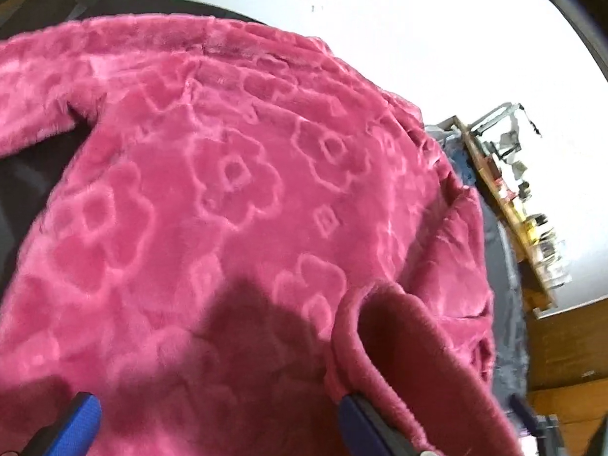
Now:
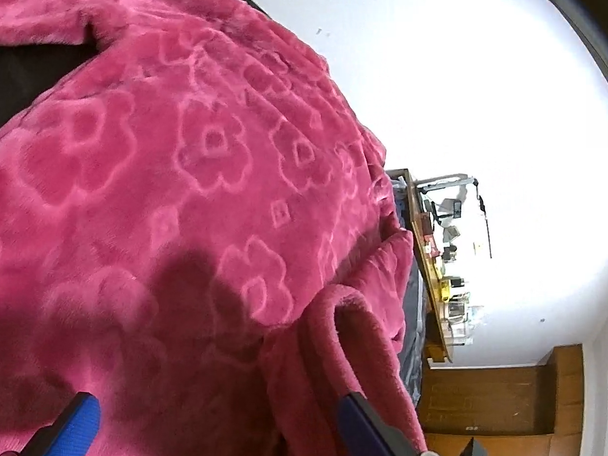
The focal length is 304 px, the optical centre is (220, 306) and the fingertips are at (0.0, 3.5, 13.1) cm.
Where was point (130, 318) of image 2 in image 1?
[192, 371]
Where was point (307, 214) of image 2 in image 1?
[355, 212]
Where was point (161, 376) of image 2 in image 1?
[233, 417]
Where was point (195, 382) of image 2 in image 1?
[270, 417]
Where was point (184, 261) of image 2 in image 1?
[235, 303]
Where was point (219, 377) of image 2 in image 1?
[295, 407]
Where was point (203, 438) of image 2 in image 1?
out of view
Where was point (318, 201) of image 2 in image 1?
[362, 193]
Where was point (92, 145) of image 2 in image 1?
[110, 228]
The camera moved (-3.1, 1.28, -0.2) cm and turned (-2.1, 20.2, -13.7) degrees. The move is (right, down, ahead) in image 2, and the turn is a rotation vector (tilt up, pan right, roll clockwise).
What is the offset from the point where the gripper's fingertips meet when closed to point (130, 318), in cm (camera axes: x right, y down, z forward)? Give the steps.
Same point in image 1: (192, 371)
Lens distortion: small
Corrected for the turn = (192, 371) rotated by (2.1, -20.2, 13.7) degrees = (61, 343)
Shift in x = 61 - 130 = -69 px
Pixels from centre = 61 - 220 = -159 px
Depth = (focal length · move right - pixels from centre · move ahead) / shift = (304 · (-3.1) - (-159) · (-0.2)) / (-69) = (-942.4 - 31.8) / (-69) = -974.2 / (-69) = 14.1 cm
Right of the camera = (x - centre x) · depth / focal length = (130 - 220) · 14.1 / 304 = -4.2 cm
Down from the camera = (y - centre y) · depth / focal length = (318 - 306) · 14.1 / 304 = 0.6 cm
From the fingertips = (right, down, depth) - fingertips = (-4.2, 0.6, 14.1) - (0.0, 3.5, 13.1) = (-4.2, -2.9, 1.0) cm
Between the fingers? no
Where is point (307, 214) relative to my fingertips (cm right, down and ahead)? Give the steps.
Same point in image 1: (355, 212)
Lens distortion: too large to triangulate
Depth by eye ≈ 24.8 cm
Right of the camera ≈ 7.6 cm
Down from the camera ≈ -8.0 cm
From the fingertips = (right, down, depth) - fingertips = (7.6, -8.0, 24.8) - (0.0, 3.5, 13.1) = (7.6, -11.5, 11.7) cm
Between the fingers? no
